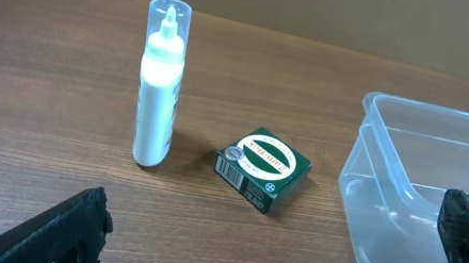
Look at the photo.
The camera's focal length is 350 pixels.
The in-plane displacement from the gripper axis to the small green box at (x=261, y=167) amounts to 1 centimeter to the left and 12 centimeters down.
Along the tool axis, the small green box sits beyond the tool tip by 16 centimeters.
